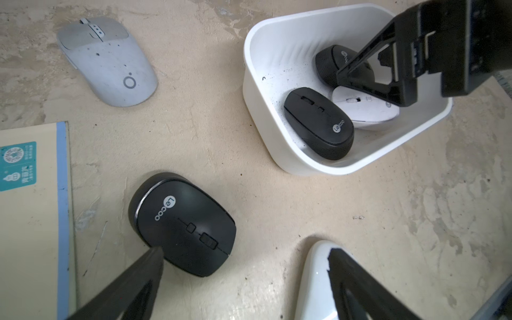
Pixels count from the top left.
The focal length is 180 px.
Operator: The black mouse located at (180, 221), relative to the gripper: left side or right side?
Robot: left
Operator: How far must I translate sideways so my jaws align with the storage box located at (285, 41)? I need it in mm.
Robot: 44 millimeters to the right
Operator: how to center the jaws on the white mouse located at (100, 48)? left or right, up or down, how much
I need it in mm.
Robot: 133 millimeters to the left, 96 millimeters up
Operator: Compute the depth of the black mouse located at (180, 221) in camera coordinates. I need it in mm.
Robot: ~142 millimeters
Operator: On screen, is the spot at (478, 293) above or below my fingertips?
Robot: below
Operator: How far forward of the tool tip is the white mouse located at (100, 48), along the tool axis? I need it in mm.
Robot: ~123 millimeters
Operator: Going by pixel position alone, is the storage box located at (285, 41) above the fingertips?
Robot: yes
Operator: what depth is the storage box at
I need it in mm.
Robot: ~212 millimeters
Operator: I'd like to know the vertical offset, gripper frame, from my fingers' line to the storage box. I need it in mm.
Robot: 105 millimeters up
